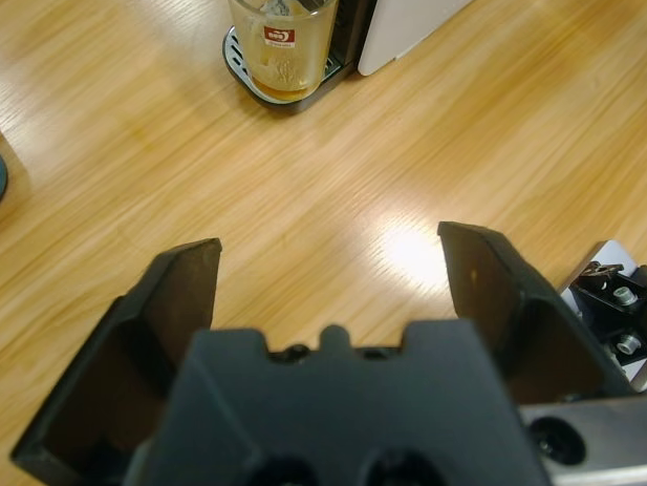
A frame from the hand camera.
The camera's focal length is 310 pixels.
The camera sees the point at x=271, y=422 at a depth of 4 cm.
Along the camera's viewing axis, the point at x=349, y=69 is 29 cm out.
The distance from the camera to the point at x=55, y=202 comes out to 25 cm.
